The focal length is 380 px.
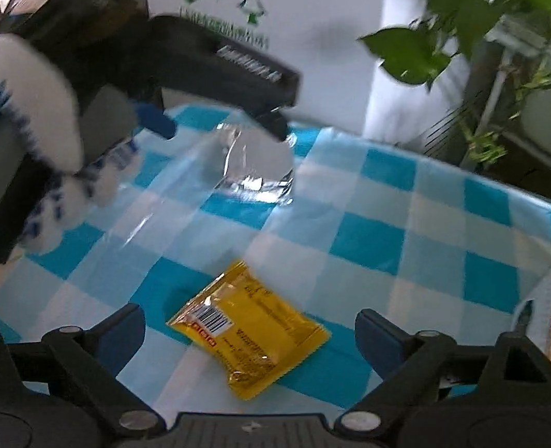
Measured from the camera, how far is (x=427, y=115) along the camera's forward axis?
48.0 cm

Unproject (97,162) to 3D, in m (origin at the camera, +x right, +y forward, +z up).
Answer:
(-0.083, 0.164, 0.028)

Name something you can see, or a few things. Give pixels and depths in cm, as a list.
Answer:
- yellow snack sachet [250,334]: 21.9 cm

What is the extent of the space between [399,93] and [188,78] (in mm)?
290

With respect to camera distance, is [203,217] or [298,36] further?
[298,36]

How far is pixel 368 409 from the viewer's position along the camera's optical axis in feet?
0.198

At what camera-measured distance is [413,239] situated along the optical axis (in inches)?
12.12

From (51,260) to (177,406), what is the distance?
0.505 ft

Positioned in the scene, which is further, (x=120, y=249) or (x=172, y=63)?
(x=120, y=249)

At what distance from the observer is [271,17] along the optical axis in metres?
0.400

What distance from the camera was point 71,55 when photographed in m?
0.139

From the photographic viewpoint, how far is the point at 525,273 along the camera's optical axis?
0.287 metres

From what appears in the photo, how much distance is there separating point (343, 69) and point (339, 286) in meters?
0.225

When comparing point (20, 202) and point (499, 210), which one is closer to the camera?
point (20, 202)

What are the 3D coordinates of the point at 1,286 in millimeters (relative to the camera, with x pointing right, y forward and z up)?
(-214, 246, -52)

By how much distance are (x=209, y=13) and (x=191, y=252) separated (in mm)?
378

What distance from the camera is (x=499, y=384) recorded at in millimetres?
62

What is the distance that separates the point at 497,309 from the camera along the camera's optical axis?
0.260 metres
